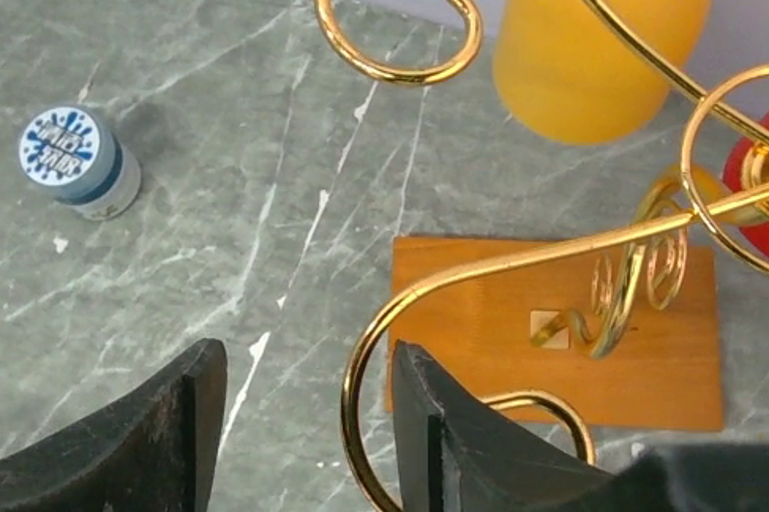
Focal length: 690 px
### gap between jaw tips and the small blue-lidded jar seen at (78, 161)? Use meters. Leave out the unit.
0.368

